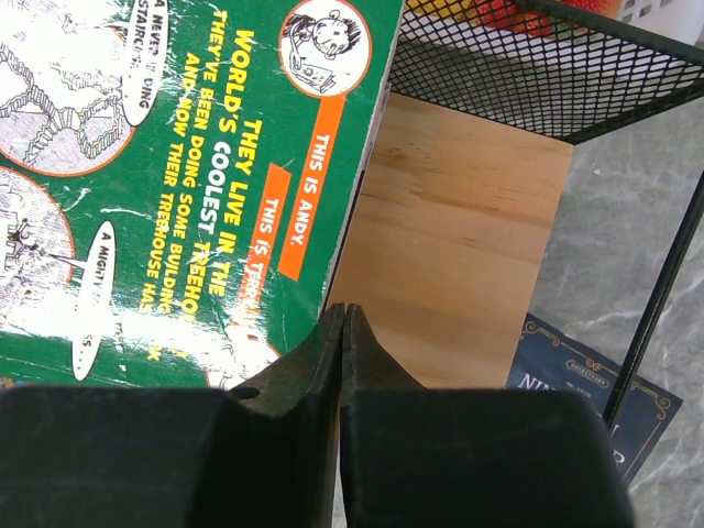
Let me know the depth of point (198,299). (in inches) 4.9 inches, roughly.
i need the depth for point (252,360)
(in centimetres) Somewhere near 12.7 centimetres.
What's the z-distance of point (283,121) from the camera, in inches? I'd estimate 4.5 inches.
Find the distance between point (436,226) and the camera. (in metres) Approximately 0.187 metres.
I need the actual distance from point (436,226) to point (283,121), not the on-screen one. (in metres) ~0.092 metres
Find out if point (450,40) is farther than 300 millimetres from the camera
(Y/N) N.
